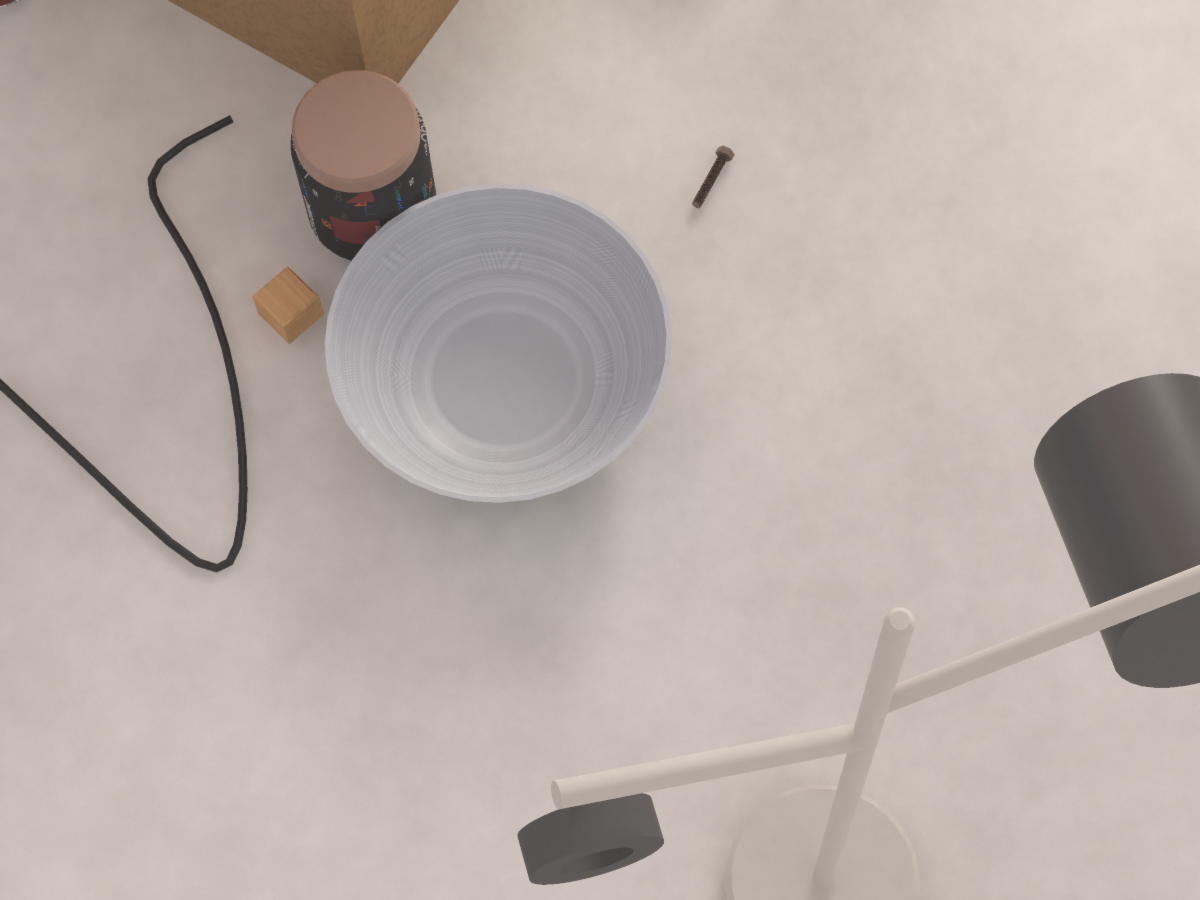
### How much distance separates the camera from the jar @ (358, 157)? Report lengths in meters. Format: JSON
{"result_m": 1.43}

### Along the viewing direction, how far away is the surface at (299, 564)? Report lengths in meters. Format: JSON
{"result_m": 1.45}

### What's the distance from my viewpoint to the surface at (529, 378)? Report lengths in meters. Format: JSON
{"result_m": 1.49}

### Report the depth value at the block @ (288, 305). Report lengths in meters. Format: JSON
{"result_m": 1.48}

